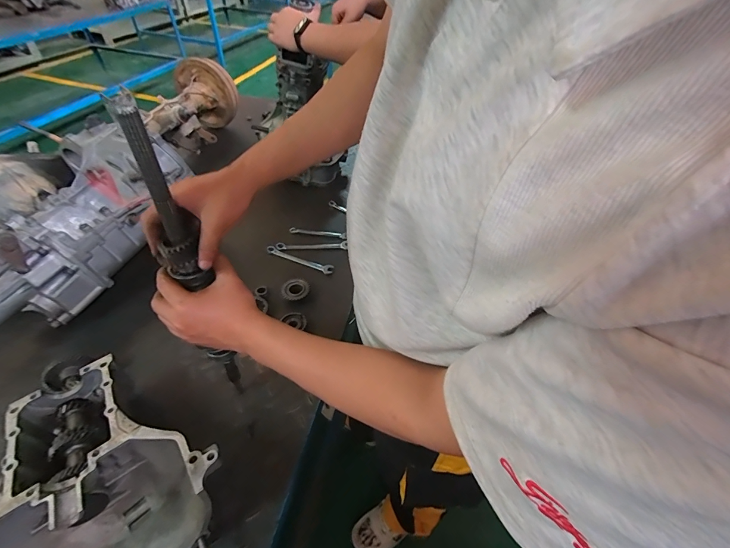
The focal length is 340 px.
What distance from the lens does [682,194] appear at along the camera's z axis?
3.93 inches

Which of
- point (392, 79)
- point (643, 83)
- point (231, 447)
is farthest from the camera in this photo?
point (231, 447)

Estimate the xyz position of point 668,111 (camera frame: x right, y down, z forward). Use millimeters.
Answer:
(92, -50, 104)

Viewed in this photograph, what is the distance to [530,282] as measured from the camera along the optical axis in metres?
0.165

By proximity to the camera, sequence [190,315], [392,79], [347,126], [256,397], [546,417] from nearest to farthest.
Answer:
[546,417], [392,79], [190,315], [347,126], [256,397]

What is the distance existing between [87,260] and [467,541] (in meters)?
1.307

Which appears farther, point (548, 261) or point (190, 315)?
point (190, 315)

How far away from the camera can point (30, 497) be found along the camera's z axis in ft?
1.312

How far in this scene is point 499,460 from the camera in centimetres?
20.6

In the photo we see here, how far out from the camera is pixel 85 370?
1.733 feet

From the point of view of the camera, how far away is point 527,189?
0.467ft

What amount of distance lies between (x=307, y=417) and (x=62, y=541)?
1.119 ft

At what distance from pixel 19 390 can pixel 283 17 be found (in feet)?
3.031

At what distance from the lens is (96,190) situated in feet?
2.456

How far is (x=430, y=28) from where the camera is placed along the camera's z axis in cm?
19.9

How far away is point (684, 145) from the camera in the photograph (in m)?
0.104

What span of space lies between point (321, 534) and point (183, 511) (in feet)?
1.668

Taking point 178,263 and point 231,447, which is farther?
point 231,447

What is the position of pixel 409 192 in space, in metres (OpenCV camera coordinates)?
(0.027, -0.050, 0.207)

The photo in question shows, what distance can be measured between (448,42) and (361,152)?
95 millimetres

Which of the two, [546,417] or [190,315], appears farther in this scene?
[190,315]

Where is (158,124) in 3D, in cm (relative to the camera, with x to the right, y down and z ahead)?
(-62.9, -45.7, 103.7)

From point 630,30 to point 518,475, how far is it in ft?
0.684
